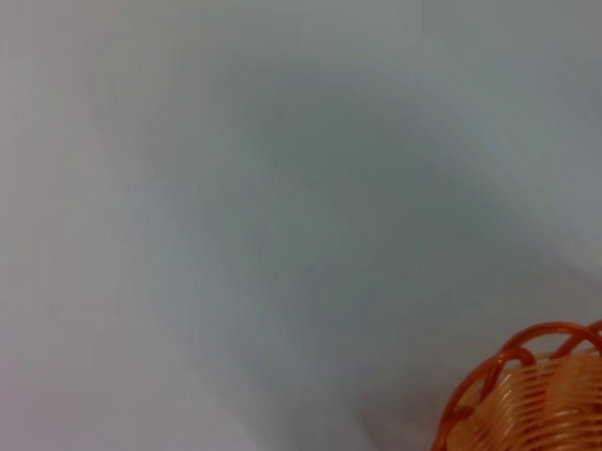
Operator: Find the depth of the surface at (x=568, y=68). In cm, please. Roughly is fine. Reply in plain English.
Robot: In camera coordinates, the surface at (x=568, y=68) has a depth of 29 cm.
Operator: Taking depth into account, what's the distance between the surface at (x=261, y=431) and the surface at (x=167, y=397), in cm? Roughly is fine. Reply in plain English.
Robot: The actual distance between the surface at (x=261, y=431) and the surface at (x=167, y=397) is close to 4 cm.
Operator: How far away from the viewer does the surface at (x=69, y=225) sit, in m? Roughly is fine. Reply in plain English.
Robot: The camera sees the surface at (x=69, y=225) at a depth of 0.23 m.
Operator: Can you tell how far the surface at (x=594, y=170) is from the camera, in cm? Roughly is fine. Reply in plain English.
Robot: Along the camera's viewing axis, the surface at (x=594, y=170) is 26 cm out.
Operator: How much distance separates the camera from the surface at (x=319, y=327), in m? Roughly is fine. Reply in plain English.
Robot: In camera coordinates, the surface at (x=319, y=327) has a depth of 0.22 m.
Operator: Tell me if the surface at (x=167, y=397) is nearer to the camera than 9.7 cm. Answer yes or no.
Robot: no
